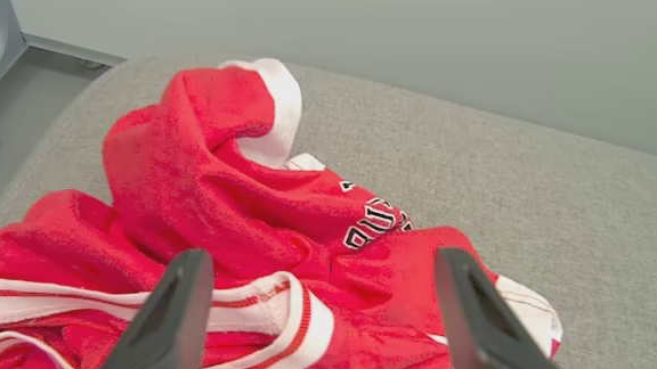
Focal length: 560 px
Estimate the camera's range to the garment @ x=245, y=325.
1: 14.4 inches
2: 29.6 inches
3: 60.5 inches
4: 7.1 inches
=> 4
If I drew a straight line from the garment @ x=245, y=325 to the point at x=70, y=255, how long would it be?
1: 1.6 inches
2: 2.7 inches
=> 2
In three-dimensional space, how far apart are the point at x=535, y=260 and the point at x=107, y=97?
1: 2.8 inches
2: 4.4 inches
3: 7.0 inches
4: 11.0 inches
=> 4
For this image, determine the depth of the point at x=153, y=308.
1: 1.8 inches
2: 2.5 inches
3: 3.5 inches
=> 3
